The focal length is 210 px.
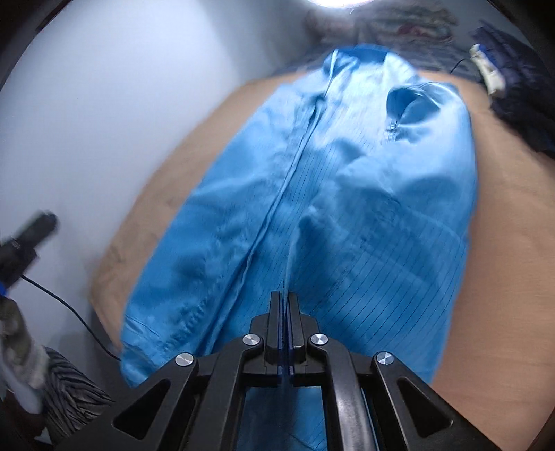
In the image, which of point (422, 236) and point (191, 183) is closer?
point (422, 236)

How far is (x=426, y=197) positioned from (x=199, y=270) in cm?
21.1

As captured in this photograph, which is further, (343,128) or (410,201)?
(343,128)

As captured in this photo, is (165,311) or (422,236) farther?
(165,311)

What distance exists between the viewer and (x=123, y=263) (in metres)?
0.284

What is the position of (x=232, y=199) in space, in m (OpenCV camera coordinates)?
(-0.049, -0.045, 0.234)

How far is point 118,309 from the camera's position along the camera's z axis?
24.2cm

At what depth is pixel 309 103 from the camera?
0.288 m

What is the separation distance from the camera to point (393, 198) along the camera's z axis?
0.419ft

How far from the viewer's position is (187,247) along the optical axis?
0.225 meters

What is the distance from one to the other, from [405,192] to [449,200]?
3.7 cm

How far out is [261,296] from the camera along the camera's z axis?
171 millimetres

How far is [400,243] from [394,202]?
1.13 inches

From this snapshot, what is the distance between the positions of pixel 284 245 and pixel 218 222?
3.34 inches

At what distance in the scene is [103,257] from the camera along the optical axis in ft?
1.066

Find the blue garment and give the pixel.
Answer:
(346, 194)

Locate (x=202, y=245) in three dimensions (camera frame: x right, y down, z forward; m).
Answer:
(-0.079, 0.006, 0.219)

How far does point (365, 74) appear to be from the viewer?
29.4cm
